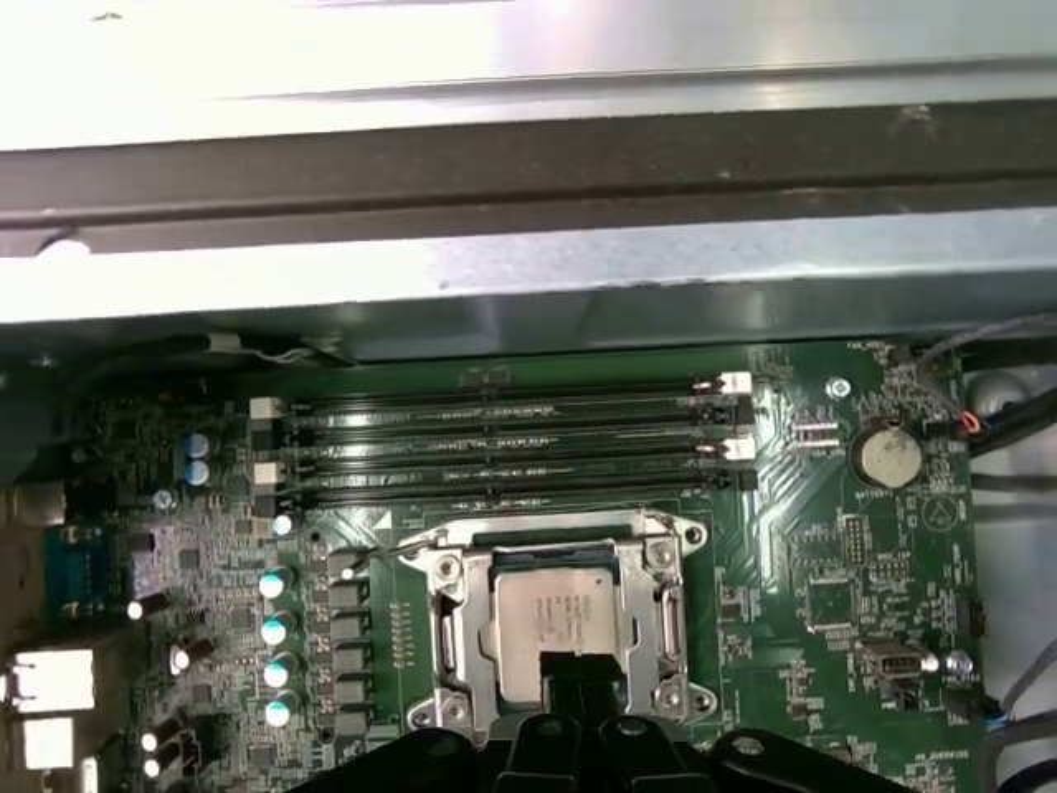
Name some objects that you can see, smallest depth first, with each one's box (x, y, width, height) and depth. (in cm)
silver cylindrical capacitor: [144, 742, 38, 36], 20.3 cm
silver cylindrical capacitor: [170, 638, 45, 36], 20.4 cm
silver cylindrical capacitor: [140, 717, 43, 36], 20.7 cm
silver cylindrical capacitor: [264, 689, 37, 40], 20.7 cm
silver cylindrical capacitor: [263, 653, 36, 36], 20.7 cm
silver cylindrical capacitor: [261, 611, 35, 35], 20.8 cm
silver cylindrical capacitor: [258, 567, 36, 33], 20.9 cm
metal CPU socket bracket: [398, 510, 320, 228], 21.0 cm
silver cylindrical capacitor: [127, 591, 43, 30], 21.2 cm
green motherboard: [78, 342, 905, 451], 21.9 cm
black cable: [969, 388, 88, 70], 22.8 cm
black cable: [971, 474, 86, 20], 23.5 cm

